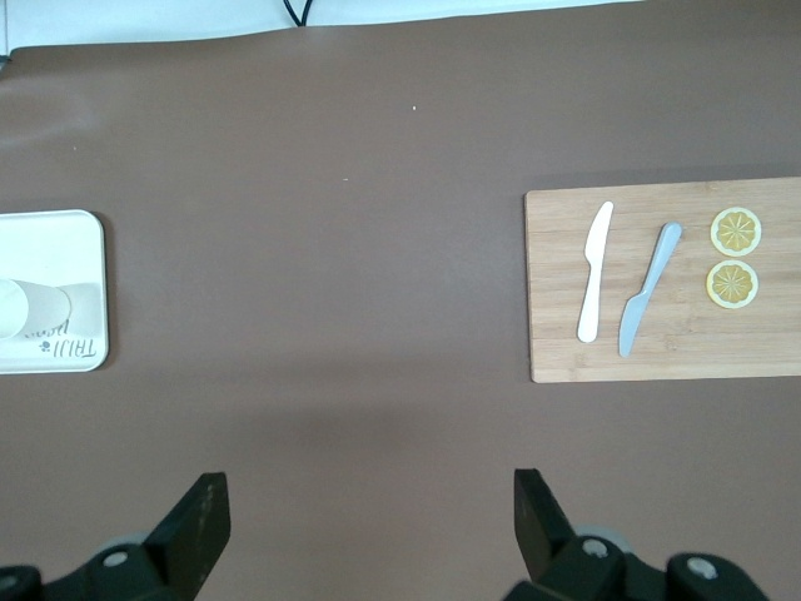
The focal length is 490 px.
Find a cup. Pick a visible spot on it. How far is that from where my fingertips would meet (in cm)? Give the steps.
Where the fingertips would meet: at (371, 478), depth ≈ 16.4 cm
Cup: at (28, 307), depth ≈ 58.4 cm
Forward = object depth - fingertip depth = 58.4 - 16.4 = 42.0 cm
Right of the fingertips ≈ -44.6 cm
Down from the fingertips ≈ -5.4 cm
Straight-line distance = √(forward² + right² + down²) = √(42.0² + (-44.6)² + (-5.4)²) = 61.5 cm
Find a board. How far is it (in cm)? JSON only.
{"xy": [663, 357], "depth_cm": 58.7}
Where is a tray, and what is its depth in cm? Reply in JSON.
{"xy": [88, 239], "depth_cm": 65.8}
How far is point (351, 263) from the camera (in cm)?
63.3
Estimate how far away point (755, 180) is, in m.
0.578
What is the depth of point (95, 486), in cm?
66.5
